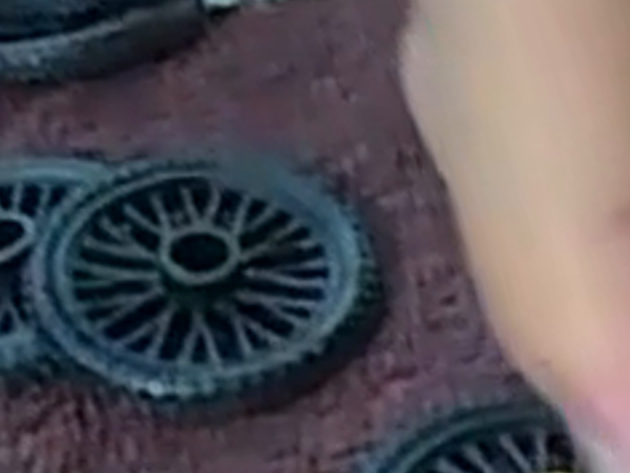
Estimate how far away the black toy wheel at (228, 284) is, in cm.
21.4
